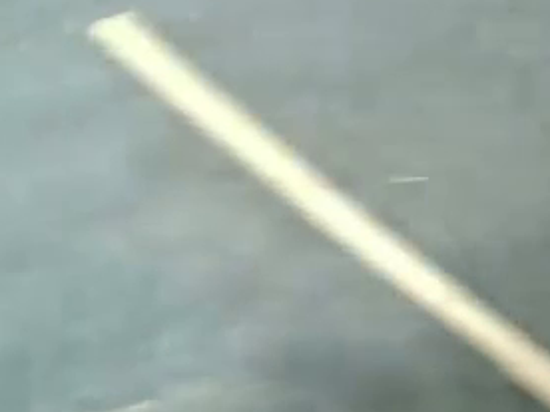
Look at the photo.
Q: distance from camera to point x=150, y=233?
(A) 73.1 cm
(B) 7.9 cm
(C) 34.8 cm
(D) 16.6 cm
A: D
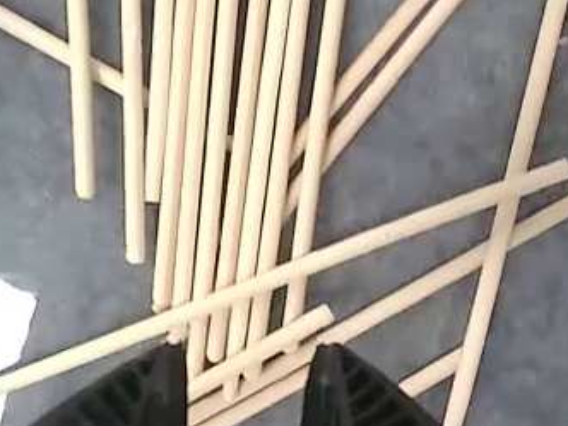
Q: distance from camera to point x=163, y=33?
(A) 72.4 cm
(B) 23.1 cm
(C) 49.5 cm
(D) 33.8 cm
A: B
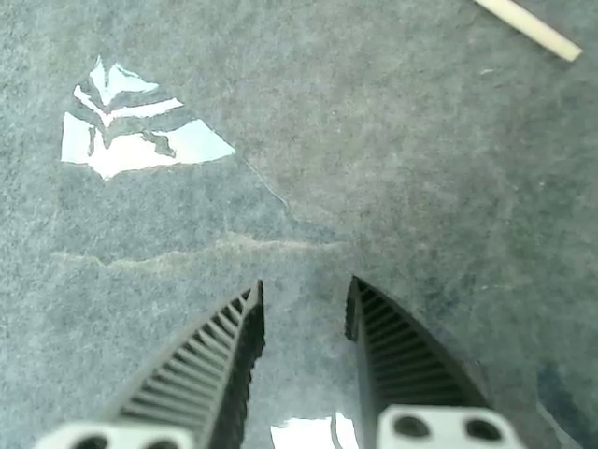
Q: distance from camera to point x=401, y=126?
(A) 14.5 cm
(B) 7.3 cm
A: A
